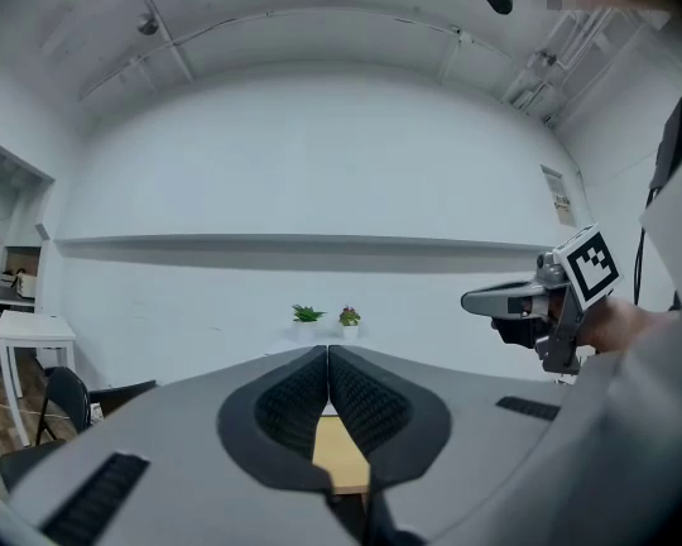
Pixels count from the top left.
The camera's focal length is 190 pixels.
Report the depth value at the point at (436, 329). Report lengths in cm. I'd say 103.9 centimeters.
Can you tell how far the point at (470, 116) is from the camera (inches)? The point at (470, 116) sits about 39.0 inches away.
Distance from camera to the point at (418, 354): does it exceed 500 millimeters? Yes.
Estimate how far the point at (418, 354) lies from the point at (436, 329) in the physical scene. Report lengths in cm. Looks like 17.5 centimeters.
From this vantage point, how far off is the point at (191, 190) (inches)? 33.4 inches, roughly.
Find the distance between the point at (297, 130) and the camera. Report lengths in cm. Roughly 92.6 centimeters.
